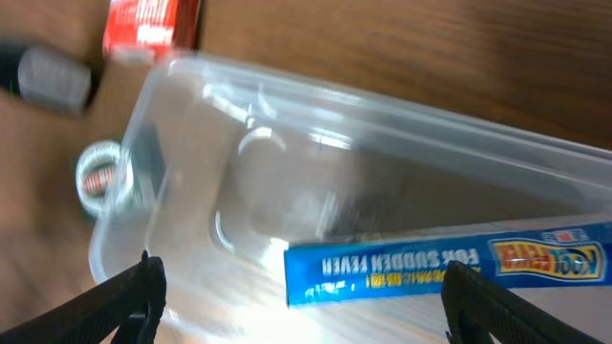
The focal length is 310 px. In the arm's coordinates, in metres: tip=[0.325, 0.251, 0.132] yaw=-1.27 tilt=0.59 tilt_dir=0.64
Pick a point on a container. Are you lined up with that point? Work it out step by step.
Container: at (283, 159)
Going straight down, the gripper lands at: (345, 241)
Gap right in the image: about -0.047 m
Gap up in the image: about 0.063 m
Image right, in the arm's axes = (cos(yaw), sin(yaw)) = (cos(-1.27), sin(-1.27)) = (0.296, -0.955)
Image up, in the arm's axes = (-sin(yaw), cos(yaw)) = (0.955, 0.296)
Move = gap right * image right + gap up * image up = -0.047 * (0.296, -0.955) + 0.063 * (0.955, 0.296) = (0.046, 0.064) m
Target = tip + move = (0.325, 0.251) + (0.046, 0.064) = (0.371, 0.315) m
Distance to move = sqrt(0.046^2 + 0.064^2) = 0.079 m
Lined up (within 0.02 m)? 0.079 >= 0.02, so no
